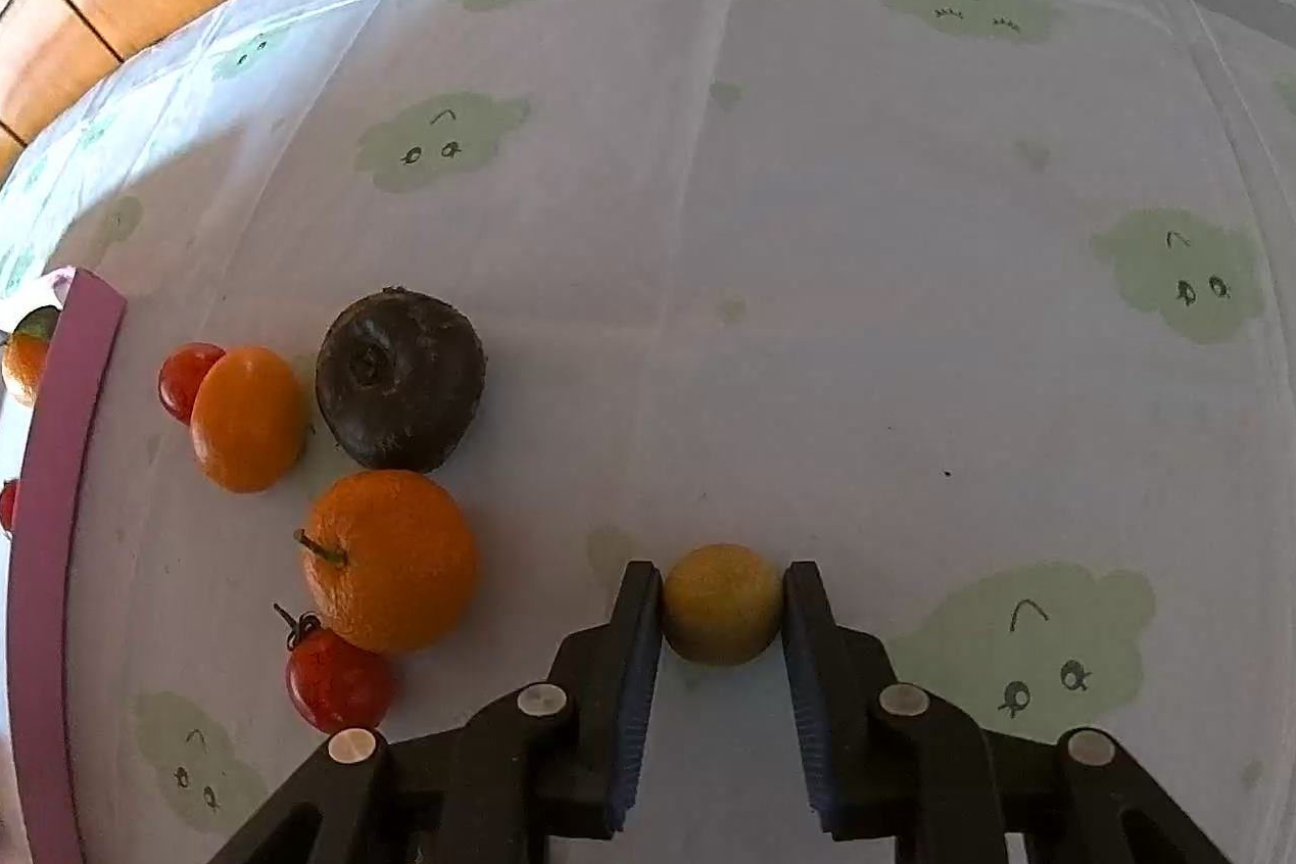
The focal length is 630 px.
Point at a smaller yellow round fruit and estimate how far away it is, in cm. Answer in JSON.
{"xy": [721, 602], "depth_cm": 11.1}
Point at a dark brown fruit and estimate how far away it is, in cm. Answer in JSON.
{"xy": [399, 380], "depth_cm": 12.6}
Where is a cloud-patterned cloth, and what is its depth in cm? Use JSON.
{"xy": [836, 273], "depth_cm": 14.9}
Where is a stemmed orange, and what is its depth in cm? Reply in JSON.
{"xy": [389, 561], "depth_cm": 10.5}
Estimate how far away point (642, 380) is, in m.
0.14
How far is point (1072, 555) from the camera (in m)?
0.12
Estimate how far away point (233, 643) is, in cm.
13.0
